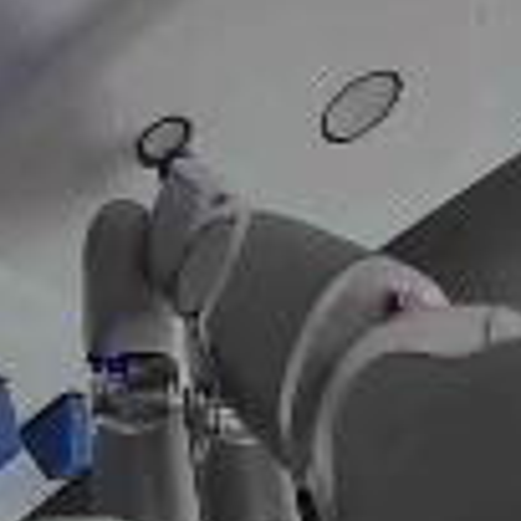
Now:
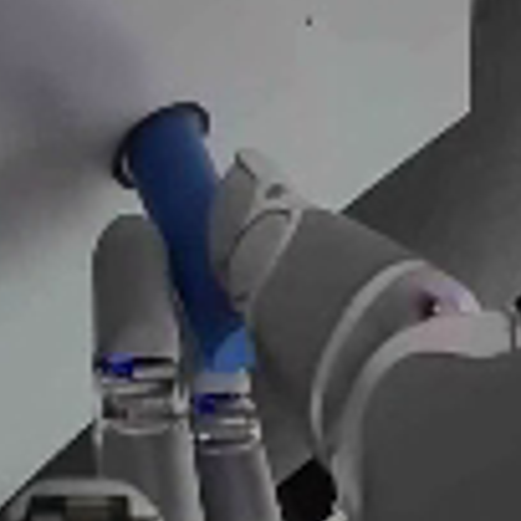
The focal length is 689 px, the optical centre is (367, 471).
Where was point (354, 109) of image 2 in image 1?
[501, 97]
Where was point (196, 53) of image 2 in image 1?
[405, 26]
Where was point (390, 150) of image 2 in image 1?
[518, 138]
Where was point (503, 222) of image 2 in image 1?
out of view
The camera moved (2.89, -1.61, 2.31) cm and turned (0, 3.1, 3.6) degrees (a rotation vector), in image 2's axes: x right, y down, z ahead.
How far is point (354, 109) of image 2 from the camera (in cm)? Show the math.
Same point in image 1: (501, 97)
Lens distortion: too large to triangulate
Depth by eye ≈ 18.2 cm
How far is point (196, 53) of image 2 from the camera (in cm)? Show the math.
Same point in image 1: (405, 26)
Lens distortion: too large to triangulate
Depth by eye ≈ 12.3 cm
